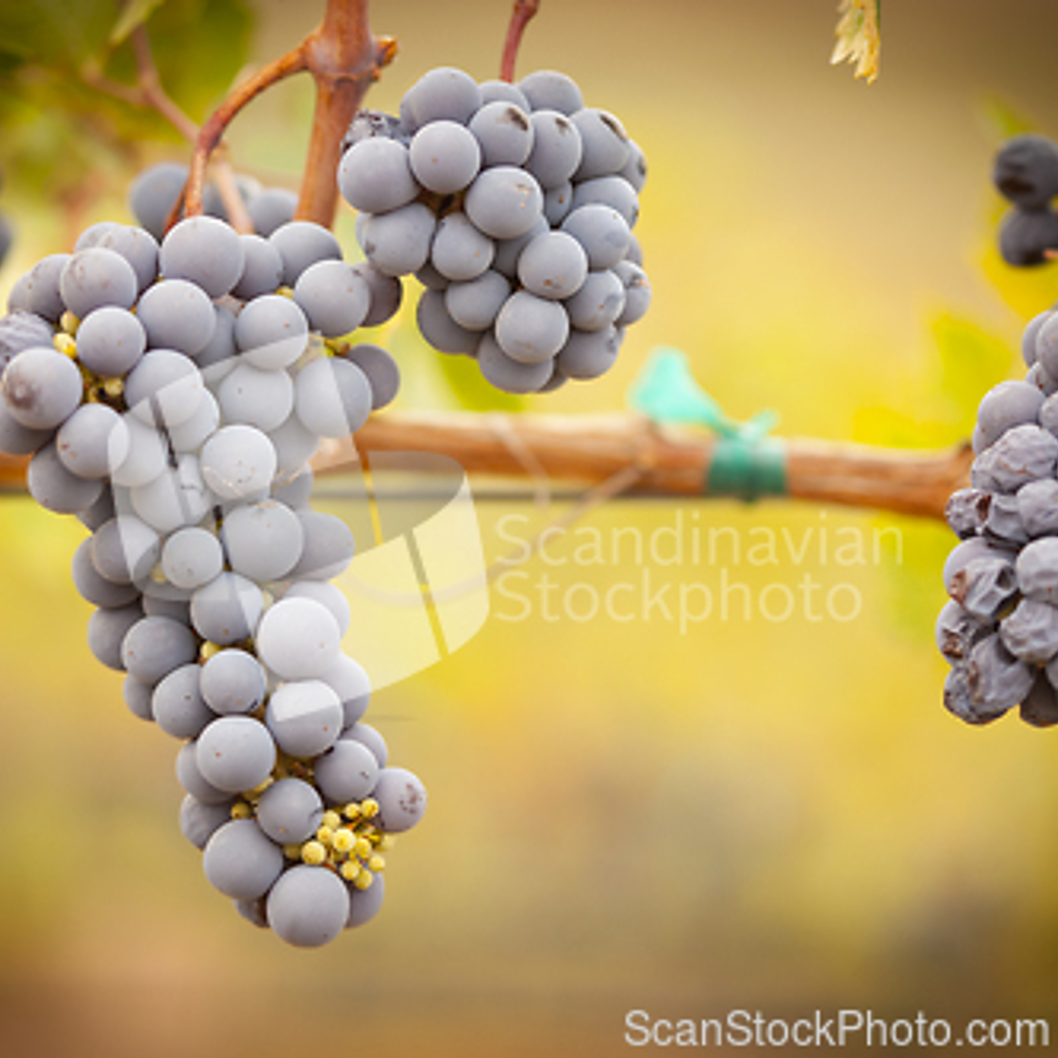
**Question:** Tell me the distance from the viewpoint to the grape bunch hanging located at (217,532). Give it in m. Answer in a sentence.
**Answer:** The z-distance from the camera to the grape bunch hanging located at (217,532) is 0.275 m.

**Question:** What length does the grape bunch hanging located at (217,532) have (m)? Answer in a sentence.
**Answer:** Taking its longest dimension, the grape bunch hanging located at (217,532) measures about 0.144 m.

